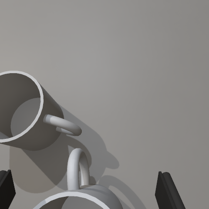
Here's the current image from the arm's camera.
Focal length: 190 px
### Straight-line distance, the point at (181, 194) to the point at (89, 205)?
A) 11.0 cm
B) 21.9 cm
A)

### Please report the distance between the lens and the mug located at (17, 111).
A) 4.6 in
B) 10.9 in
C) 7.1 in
B)

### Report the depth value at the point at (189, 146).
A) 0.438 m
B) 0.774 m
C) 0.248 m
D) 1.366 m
C)

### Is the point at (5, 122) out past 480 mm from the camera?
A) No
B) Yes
A)

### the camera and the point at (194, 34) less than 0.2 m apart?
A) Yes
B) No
B)

